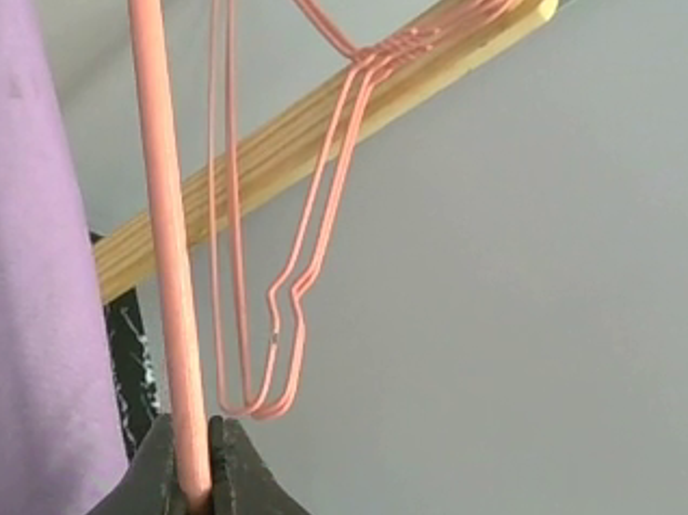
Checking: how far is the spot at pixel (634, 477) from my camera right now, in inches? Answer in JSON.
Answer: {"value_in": 28.2}
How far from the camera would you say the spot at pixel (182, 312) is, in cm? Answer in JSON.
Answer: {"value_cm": 10.9}
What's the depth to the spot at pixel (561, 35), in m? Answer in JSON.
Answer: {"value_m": 0.839}
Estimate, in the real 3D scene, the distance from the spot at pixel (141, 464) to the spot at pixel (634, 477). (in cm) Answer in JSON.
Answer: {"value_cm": 67.7}
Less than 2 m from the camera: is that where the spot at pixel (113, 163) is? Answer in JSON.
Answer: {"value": true}
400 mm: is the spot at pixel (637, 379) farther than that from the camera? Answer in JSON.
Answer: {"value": true}
